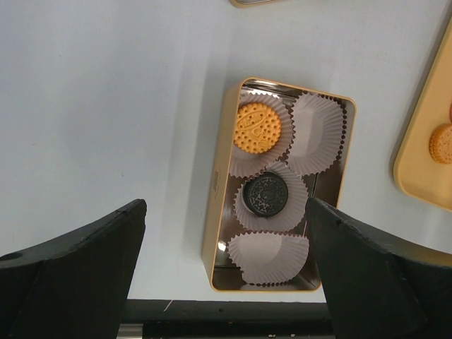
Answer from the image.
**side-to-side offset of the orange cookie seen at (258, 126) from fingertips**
Right by 3.0cm

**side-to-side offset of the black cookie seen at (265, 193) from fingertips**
Right by 4.0cm

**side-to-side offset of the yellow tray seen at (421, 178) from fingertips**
Right by 24.4cm

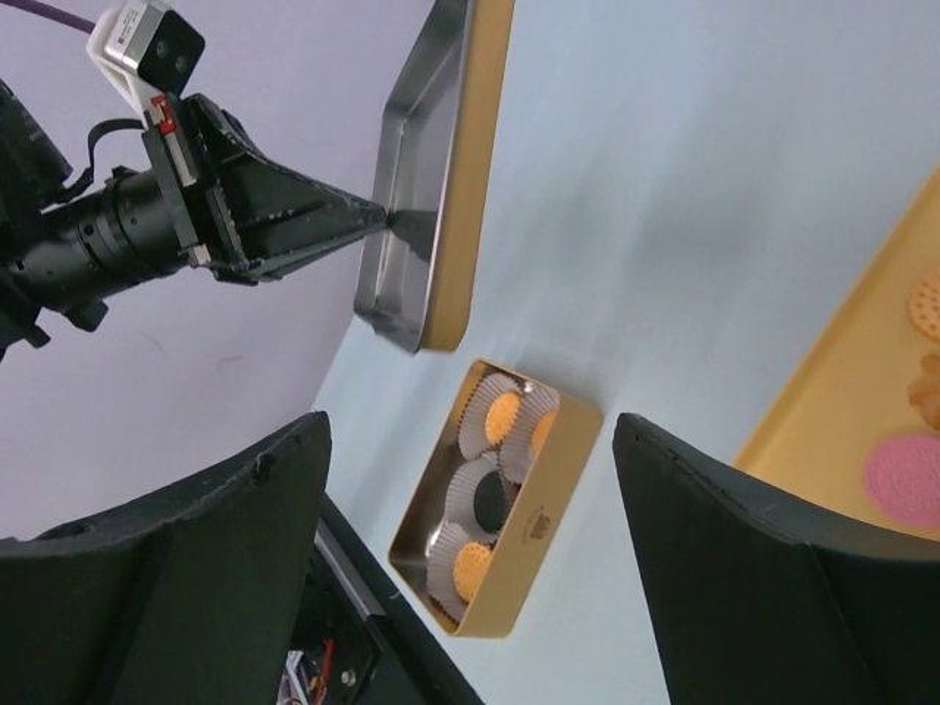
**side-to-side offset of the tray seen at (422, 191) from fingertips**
Left by 2.6cm

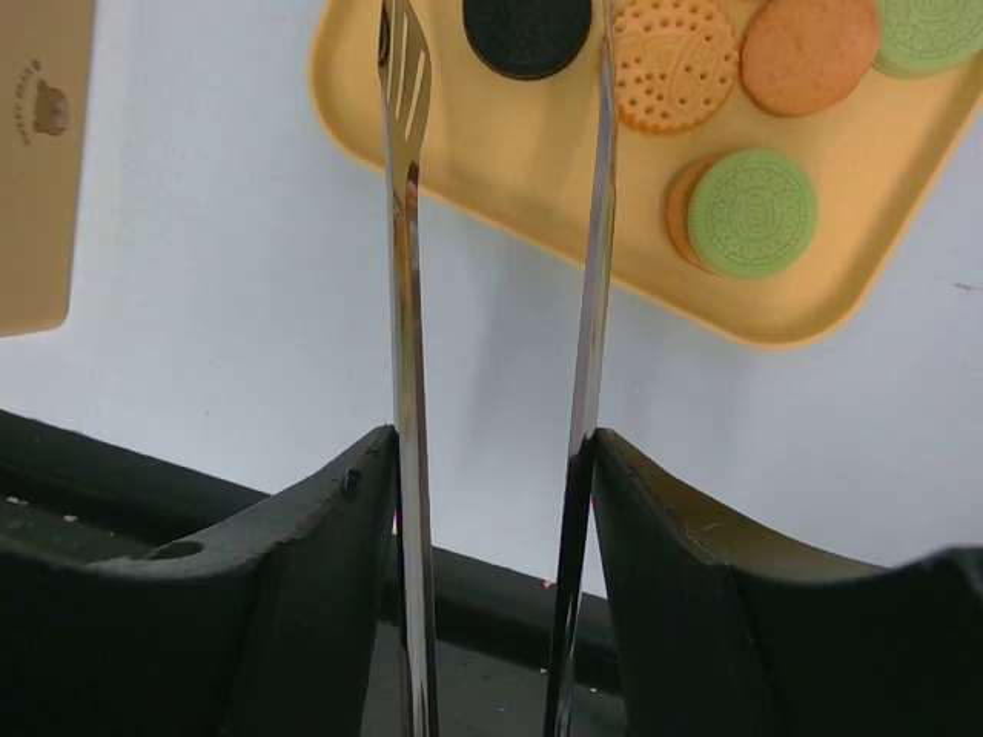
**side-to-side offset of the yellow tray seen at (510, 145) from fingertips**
Right by 0.6cm

